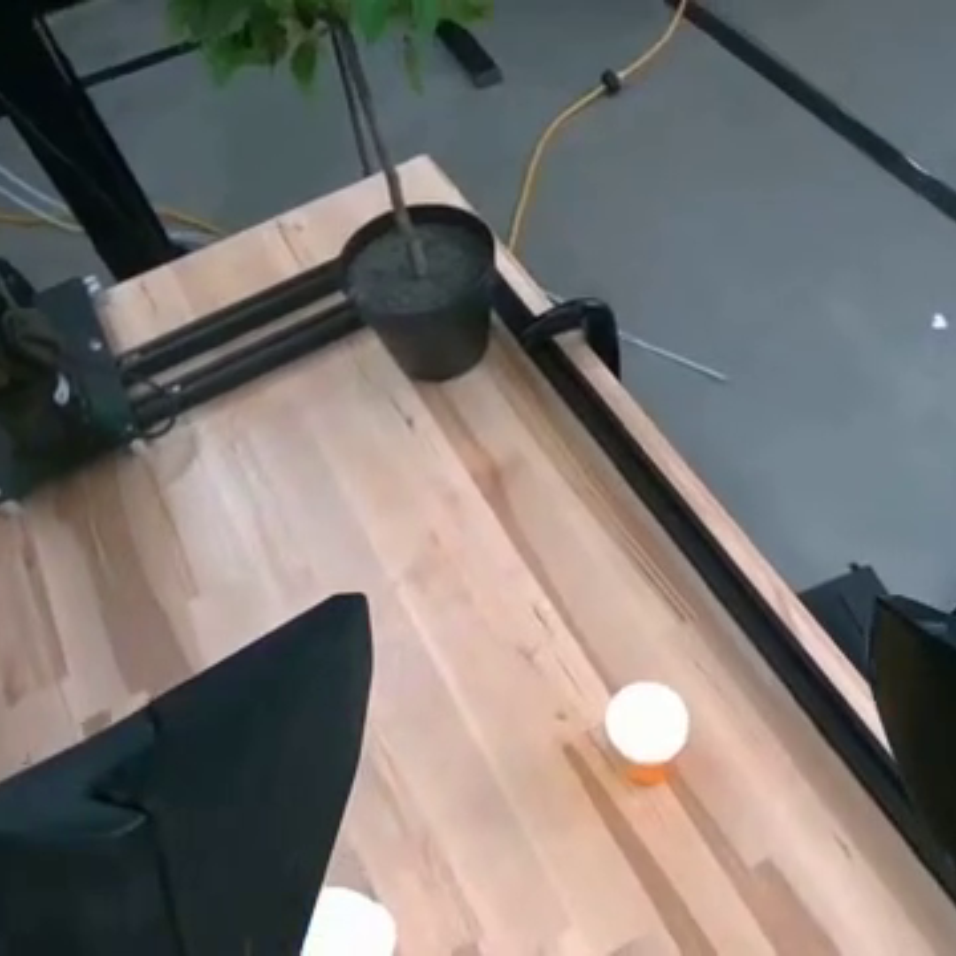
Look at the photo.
Q1. Camera distance of the white cap at [646, 707] in m? Tell me briefly.
A1. Depth: 0.477 m.

Q2. Relative to the gripper, how far over to the left or right is the white cap at [646, 707] in m? Tell me briefly.
A2. Just about 0.041 m right.

